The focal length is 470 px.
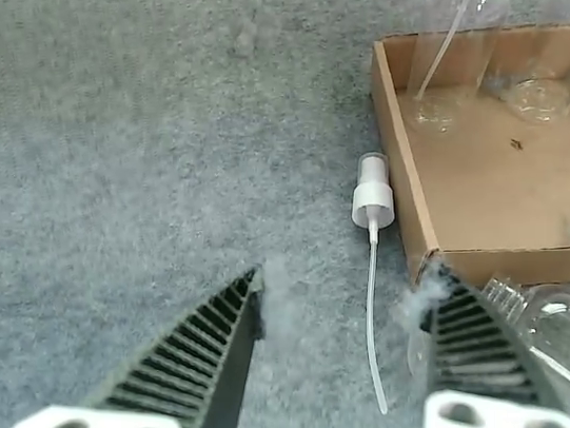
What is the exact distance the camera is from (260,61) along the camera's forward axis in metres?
0.347

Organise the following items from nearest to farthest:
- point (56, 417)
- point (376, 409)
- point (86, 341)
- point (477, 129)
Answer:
point (56, 417)
point (376, 409)
point (86, 341)
point (477, 129)

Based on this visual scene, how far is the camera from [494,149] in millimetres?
291

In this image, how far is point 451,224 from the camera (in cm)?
26.4

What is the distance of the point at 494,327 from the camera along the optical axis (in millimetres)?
102

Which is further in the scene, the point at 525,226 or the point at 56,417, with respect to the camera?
the point at 525,226

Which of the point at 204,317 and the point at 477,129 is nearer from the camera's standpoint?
the point at 204,317

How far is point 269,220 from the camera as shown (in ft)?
0.893

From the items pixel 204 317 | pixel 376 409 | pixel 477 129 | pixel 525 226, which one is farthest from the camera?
pixel 477 129

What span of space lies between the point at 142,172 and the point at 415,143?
171mm

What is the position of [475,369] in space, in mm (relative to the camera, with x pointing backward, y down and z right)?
(-89, 29, 35)

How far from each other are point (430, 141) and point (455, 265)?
0.329 ft

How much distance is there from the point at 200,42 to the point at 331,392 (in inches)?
10.56

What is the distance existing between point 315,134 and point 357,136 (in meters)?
0.027

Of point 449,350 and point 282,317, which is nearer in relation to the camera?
point 449,350

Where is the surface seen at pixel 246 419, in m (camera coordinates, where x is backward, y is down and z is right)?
(-0.216, 0.092, -0.018)

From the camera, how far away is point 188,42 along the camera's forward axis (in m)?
0.361

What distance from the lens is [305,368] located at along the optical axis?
8.95 inches

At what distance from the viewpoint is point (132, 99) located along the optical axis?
331 millimetres

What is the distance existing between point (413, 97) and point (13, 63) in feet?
0.970

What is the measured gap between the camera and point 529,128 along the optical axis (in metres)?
0.298

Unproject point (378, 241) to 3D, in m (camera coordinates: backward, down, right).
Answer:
(-0.262, 0.015, 0.052)

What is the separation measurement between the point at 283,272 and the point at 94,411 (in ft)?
0.583
